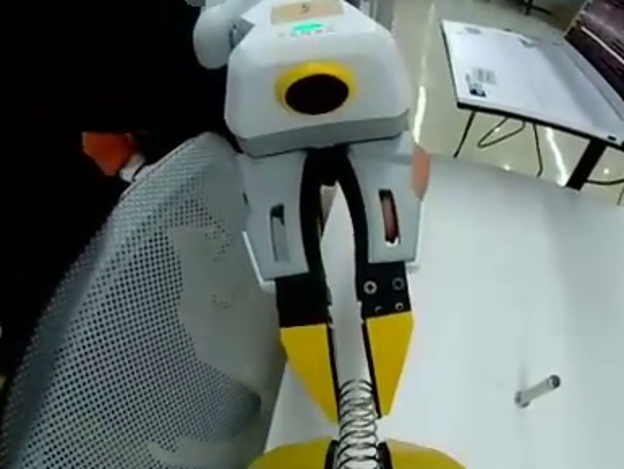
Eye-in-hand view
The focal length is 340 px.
Along the camera's viewing axis, the spring at (354, 422) is 0.126m out.
Of the spot at (102, 388) and the spot at (603, 297), nearest the camera position is the spot at (102, 388).
Between the spot at (378, 346) and the spot at (337, 305), the one lying at greater depth is the spot at (337, 305).
